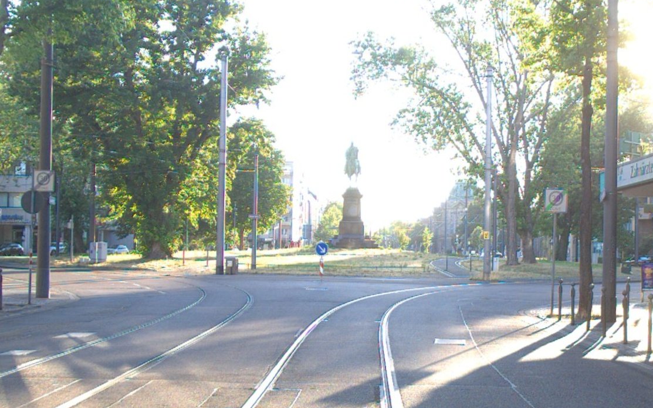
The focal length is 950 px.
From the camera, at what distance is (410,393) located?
10.3 meters

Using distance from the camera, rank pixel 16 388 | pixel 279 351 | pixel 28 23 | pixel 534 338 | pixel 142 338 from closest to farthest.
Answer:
pixel 16 388 < pixel 279 351 < pixel 142 338 < pixel 534 338 < pixel 28 23

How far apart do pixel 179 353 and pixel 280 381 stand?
10.4 feet

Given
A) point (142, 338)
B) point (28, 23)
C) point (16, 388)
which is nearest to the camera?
point (16, 388)

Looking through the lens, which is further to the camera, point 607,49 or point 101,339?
point 607,49

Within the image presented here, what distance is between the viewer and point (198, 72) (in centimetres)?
6308

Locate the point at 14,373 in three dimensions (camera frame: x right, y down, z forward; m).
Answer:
(-3.75, 1.95, 11.70)

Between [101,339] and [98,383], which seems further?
[101,339]

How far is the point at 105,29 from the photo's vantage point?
26.2m

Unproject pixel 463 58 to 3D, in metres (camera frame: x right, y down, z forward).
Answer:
(9.40, -9.46, 64.85)

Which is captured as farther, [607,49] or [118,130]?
[118,130]

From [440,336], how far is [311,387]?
704cm

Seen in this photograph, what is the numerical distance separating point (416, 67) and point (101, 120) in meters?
21.2

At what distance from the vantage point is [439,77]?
6166 cm

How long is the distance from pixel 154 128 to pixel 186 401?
5384 cm

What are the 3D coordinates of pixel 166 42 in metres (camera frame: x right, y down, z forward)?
(-10.29, -9.93, 62.92)

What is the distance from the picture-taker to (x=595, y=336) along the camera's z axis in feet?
59.9

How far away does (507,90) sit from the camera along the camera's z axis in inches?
2803

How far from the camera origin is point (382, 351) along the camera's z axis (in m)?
14.7

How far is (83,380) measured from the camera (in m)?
11.1

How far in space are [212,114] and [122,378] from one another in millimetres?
51704

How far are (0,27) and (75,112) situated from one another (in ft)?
118

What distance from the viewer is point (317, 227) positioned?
149 ft
